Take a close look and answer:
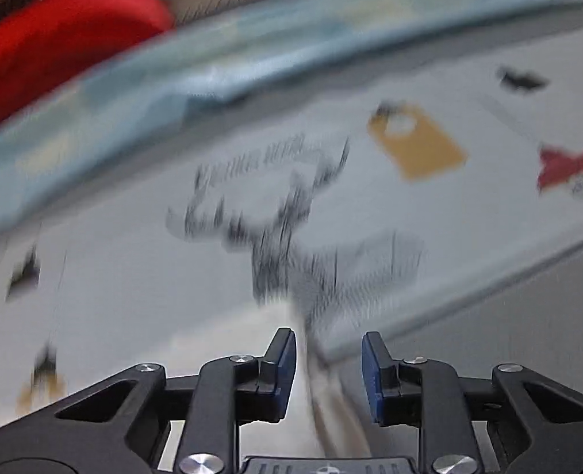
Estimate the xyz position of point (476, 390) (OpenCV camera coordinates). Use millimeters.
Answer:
(39, 33, 82)

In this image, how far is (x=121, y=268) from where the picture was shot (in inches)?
15.43

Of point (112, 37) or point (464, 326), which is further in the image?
point (112, 37)

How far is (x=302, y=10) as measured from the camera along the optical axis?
0.697 meters

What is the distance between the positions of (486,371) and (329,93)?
1.290 ft

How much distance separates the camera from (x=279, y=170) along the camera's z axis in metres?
0.423

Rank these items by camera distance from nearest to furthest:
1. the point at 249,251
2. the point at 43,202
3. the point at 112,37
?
the point at 249,251
the point at 43,202
the point at 112,37

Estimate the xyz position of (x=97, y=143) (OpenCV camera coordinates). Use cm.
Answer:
(-28.7, -13.6, 58.1)

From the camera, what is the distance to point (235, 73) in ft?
1.931

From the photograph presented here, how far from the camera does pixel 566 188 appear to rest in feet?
0.963

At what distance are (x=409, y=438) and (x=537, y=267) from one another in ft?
0.490

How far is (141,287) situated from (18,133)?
534 millimetres

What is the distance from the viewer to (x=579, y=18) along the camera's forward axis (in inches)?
20.32

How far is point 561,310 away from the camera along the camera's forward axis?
22.7 cm

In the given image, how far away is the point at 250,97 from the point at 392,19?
0.898 ft

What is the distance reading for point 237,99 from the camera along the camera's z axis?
0.576 metres

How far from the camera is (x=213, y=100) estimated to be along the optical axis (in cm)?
56.1

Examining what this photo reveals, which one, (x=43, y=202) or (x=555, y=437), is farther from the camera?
(x=43, y=202)

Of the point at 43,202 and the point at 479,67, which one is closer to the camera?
the point at 479,67

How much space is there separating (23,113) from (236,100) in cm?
44.4

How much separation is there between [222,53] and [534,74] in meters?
0.479

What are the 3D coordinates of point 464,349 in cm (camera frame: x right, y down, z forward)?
(10.1, 6.7, 23.4)

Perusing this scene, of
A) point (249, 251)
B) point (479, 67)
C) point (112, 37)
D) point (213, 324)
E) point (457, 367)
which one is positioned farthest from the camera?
point (112, 37)
